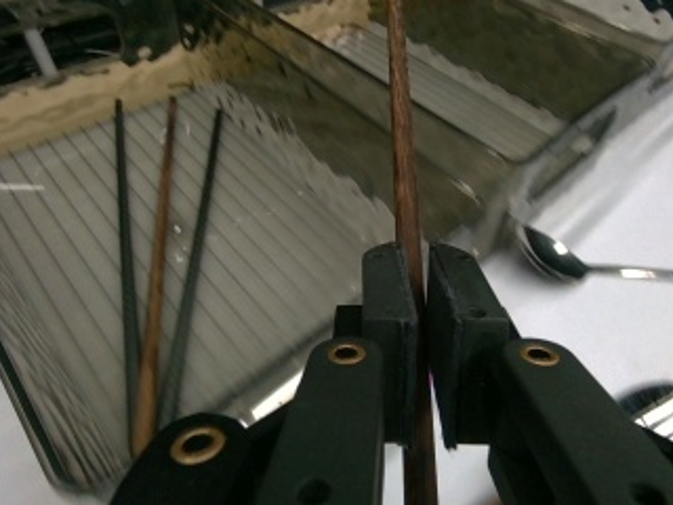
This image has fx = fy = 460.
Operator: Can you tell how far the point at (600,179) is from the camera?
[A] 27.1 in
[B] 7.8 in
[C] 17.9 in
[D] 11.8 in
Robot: D
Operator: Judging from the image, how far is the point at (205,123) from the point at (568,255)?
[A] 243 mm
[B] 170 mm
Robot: A
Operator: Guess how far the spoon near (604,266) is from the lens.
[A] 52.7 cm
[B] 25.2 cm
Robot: B
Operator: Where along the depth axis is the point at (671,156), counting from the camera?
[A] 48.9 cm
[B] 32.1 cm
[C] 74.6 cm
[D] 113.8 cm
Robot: B
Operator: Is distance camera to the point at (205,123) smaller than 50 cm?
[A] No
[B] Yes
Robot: B
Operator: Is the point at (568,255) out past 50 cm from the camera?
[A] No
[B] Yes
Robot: A
